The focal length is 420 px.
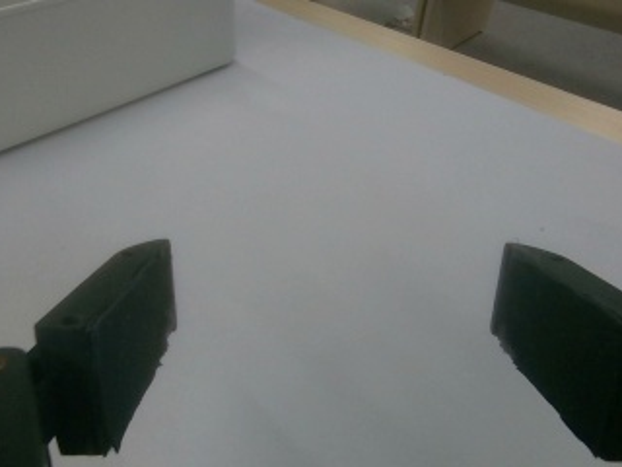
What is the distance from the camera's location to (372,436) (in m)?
0.18

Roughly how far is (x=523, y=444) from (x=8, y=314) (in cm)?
25.5

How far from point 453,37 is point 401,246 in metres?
2.02

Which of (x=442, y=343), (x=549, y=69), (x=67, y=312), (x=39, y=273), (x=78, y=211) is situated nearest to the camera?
(x=67, y=312)

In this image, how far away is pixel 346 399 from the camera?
19.1 cm

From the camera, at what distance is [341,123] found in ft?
1.10

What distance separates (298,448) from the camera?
176 millimetres

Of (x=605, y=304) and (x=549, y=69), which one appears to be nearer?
(x=605, y=304)

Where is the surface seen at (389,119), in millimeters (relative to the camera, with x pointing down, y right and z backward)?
(-90, 62, -338)

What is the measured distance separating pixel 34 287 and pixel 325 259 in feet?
0.54

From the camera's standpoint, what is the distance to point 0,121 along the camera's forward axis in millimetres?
293

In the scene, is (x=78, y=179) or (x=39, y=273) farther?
(x=78, y=179)

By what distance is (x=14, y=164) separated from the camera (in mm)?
299

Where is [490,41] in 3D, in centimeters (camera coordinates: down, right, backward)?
(-87.0, 81.5, -193.9)

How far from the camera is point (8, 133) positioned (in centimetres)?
30.1

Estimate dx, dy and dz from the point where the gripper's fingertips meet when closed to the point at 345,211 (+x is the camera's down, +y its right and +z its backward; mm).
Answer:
(-21, 17, -158)

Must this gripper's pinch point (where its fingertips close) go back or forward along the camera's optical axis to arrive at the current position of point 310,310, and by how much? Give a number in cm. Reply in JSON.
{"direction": "forward", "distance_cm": 10.9}

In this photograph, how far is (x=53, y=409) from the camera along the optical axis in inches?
2.53

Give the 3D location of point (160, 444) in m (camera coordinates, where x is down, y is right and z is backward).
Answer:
(0.090, -0.064, -0.177)

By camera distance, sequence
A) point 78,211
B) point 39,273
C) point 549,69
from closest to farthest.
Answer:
point 39,273, point 78,211, point 549,69

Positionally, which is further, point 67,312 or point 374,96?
point 374,96

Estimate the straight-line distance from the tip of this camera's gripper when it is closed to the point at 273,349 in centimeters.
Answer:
11.0

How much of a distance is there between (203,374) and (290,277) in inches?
2.74

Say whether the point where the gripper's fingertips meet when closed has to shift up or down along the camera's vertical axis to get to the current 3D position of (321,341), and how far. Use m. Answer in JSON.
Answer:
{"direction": "down", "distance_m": 0.047}

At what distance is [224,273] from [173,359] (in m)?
0.06

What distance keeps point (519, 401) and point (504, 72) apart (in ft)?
1.13

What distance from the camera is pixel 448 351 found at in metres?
0.20
